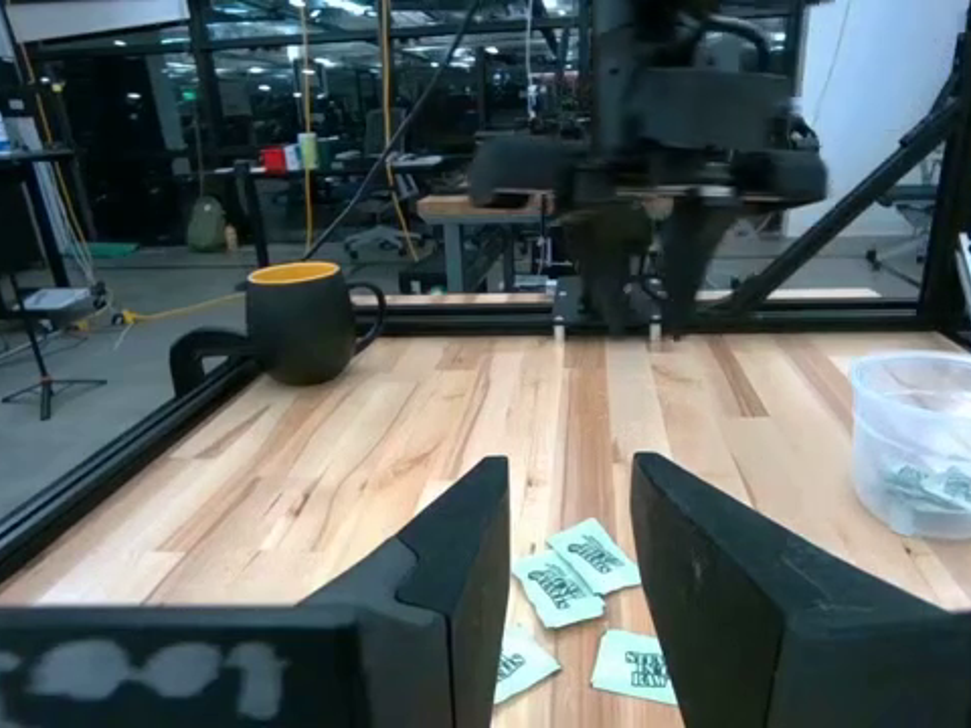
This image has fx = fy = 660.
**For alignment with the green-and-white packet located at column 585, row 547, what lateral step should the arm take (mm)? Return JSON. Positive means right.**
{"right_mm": 29}

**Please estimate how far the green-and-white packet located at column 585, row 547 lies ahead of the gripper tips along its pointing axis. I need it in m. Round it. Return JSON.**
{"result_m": 0.23}

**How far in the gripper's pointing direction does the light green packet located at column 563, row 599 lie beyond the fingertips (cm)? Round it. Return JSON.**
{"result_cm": 19}

